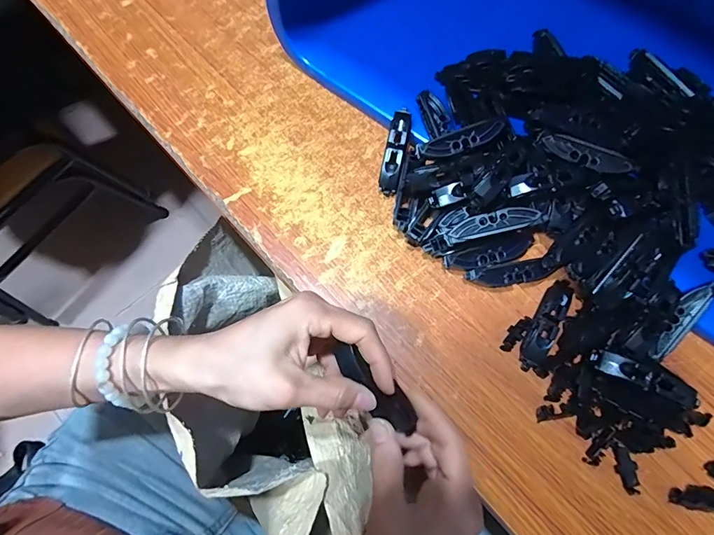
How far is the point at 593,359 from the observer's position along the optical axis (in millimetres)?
307

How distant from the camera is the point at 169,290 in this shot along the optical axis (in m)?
0.36

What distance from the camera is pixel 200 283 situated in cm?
39.1

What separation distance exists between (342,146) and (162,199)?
79.0 centimetres

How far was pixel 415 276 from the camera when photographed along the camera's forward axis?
0.35 metres

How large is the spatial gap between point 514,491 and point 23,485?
1.403 ft

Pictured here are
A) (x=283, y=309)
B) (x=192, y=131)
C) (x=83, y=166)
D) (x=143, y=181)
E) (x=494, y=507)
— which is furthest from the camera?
(x=143, y=181)

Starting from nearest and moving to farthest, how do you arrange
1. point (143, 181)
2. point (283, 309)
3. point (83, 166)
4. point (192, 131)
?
point (283, 309), point (192, 131), point (83, 166), point (143, 181)

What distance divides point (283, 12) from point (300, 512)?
421 mm

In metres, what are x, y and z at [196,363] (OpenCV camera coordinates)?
(-0.090, 0.054, 0.227)

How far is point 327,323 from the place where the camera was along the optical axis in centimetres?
22.7

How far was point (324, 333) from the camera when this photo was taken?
0.23 meters

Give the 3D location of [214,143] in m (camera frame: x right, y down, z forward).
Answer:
(-0.134, -0.116, 0.381)

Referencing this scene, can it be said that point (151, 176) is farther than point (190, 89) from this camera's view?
Yes

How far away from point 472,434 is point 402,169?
0.23 m

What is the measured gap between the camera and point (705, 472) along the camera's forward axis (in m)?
0.31

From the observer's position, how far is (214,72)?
1.330 feet

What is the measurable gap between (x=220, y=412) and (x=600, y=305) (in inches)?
14.57

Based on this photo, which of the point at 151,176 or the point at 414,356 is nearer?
the point at 414,356

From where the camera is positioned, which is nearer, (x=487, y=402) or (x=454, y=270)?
(x=487, y=402)

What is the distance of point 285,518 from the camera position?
1.066ft

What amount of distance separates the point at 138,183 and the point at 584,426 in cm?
108.7

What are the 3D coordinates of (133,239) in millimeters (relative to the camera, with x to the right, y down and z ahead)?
(-543, -67, 982)
